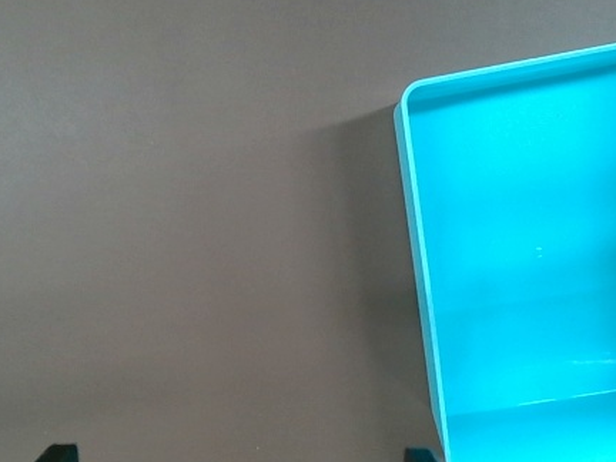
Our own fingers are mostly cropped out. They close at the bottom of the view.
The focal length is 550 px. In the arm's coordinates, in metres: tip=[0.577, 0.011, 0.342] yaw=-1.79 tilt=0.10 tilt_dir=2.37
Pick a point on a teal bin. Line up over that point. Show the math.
Teal bin: at (569, 178)
Where the gripper would land: (287, 248)
Error right in the image ≈ 0.246 m
Error up in the image ≈ 0.062 m
Image right, in the arm's axes = (cos(yaw), sin(yaw)) = (cos(-1.79), sin(-1.79)) = (-0.217, -0.976)
Image up, in the arm's axes = (-sin(yaw), cos(yaw)) = (0.976, -0.217)
Move = error right × image right + error up × image up = 0.246 × (-0.217, -0.976) + 0.062 × (0.976, -0.217) = (0.007, -0.254) m
New position = tip + move = (0.577, 0.011) + (0.007, -0.254) = (0.584, -0.243) m
Distance to move = √(0.007² + (-0.254)²) = 0.254 m
Lined up to begin with (within 0.02 m)? 0.254 ≥ 0.02, so no
